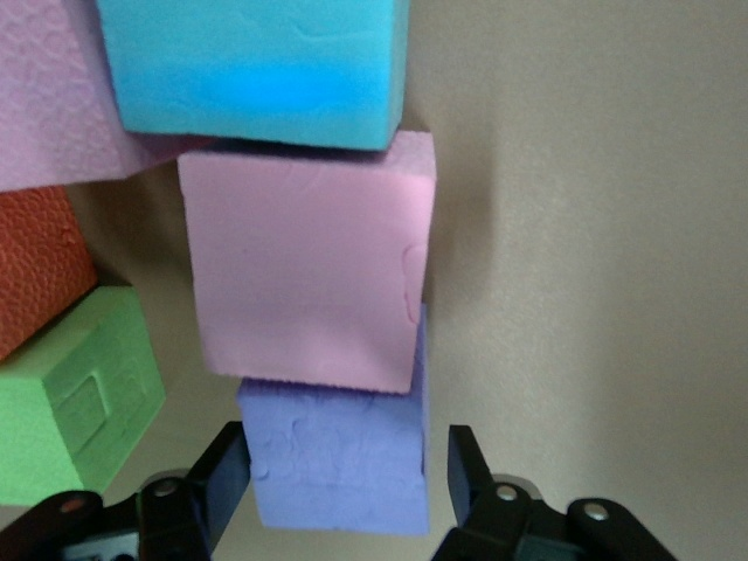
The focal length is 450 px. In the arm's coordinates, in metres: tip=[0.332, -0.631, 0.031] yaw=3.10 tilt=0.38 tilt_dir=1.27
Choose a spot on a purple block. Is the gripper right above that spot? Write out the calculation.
Purple block: at (333, 492)
Spot straight below the gripper: (349, 456)
Gap right in the image: about -0.003 m
Gap up in the image: about 0.002 m
Image right, in the arm's axes = (cos(yaw), sin(yaw)) = (cos(3.10), sin(3.10)) = (-0.999, 0.042)
Image up, in the arm's axes = (-sin(yaw), cos(yaw)) = (-0.042, -0.999)
Move = gap right * image right + gap up * image up = -0.003 * (-0.999, 0.042) + 0.002 * (-0.042, -0.999) = (0.003, -0.002) m
Goal = tip + move = (0.332, -0.631) + (0.003, -0.002) = (0.335, -0.633) m
Distance to move = sqrt(0.003^2 + (-0.002)^2) = 0.004 m
Lined up (within 0.02 m)? 0.004 < 0.02, so yes
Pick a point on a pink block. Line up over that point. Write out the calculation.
Pink block: at (311, 274)
Spot straight below the gripper: (349, 456)
Gap right in the image: about -0.002 m
Gap up in the image: about 0.081 m
Image right, in the arm's axes = (cos(yaw), sin(yaw)) = (cos(3.10), sin(3.10)) = (-0.999, 0.042)
Image up, in the arm's axes = (-sin(yaw), cos(yaw)) = (-0.042, -0.999)
Move = gap right * image right + gap up * image up = -0.002 * (-0.999, 0.042) + 0.081 * (-0.042, -0.999) = (-0.001, -0.081) m
Goal = tip + move = (0.332, -0.631) + (-0.001, -0.081) = (0.331, -0.712) m
Distance to move = sqrt((-0.001)^2 + (-0.081)^2) = 0.081 m
Lined up before moving (within 0.02 m)? 0.081 >= 0.02, so no
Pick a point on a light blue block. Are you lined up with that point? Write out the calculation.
Light blue block: at (251, 63)
Spot straight below the gripper: (349, 456)
Gap right in the image: about -0.010 m
Gap up in the image: about 0.129 m
Image right, in the arm's axes = (cos(yaw), sin(yaw)) = (cos(3.10), sin(3.10)) = (-0.999, 0.042)
Image up, in the arm's axes = (-sin(yaw), cos(yaw)) = (-0.042, -0.999)
Move = gap right * image right + gap up * image up = -0.010 * (-0.999, 0.042) + 0.129 * (-0.042, -0.999) = (0.005, -0.129) m
Goal = tip + move = (0.332, -0.631) + (0.005, -0.129) = (0.337, -0.760) m
Distance to move = sqrt(0.005^2 + (-0.129)^2) = 0.129 m
Lined up (within 0.02 m)? 0.129 >= 0.02, so no
